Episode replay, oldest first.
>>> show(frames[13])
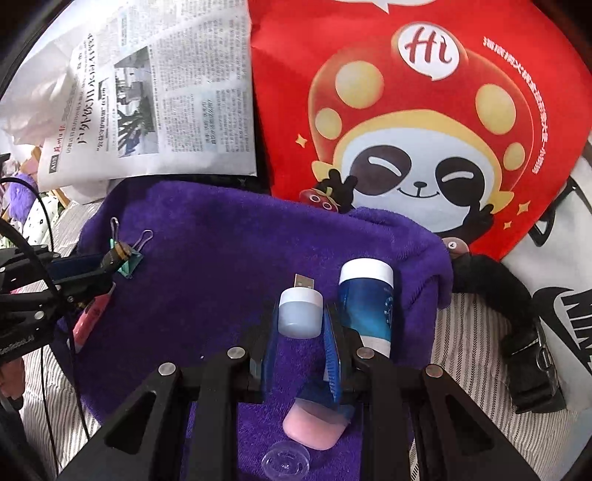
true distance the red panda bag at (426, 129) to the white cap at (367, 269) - 4 inches
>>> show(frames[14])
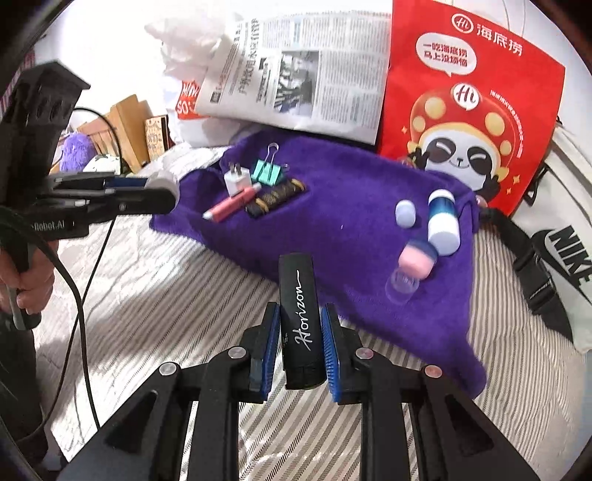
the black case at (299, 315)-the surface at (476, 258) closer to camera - The black case at (299, 315)
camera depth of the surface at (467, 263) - 7 inches
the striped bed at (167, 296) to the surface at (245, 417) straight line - 5 inches
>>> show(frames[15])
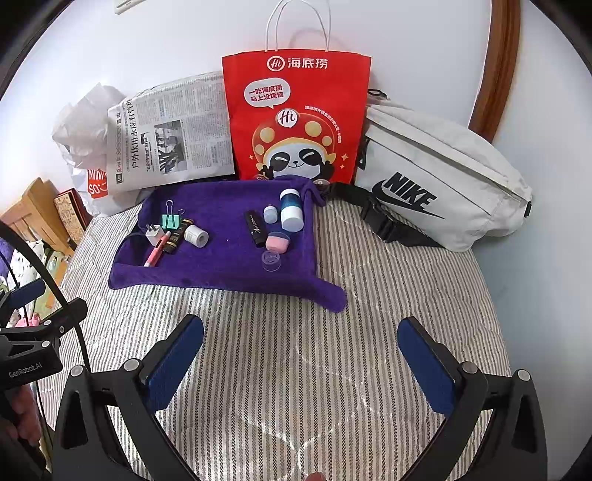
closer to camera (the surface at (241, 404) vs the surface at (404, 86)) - The surface at (241, 404)
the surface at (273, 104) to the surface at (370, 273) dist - 12 inches
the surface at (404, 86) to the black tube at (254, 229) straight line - 17 inches
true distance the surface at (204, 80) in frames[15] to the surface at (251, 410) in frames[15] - 19 inches
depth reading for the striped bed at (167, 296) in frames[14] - 8 inches
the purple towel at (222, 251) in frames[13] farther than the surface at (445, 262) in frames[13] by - 2 inches
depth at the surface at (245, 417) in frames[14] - 5 inches
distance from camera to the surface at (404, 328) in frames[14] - 6 inches
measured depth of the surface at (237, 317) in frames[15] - 11 inches
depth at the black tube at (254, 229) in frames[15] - 14 inches
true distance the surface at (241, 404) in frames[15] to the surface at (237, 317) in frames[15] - 5 inches
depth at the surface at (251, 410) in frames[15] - 8 inches
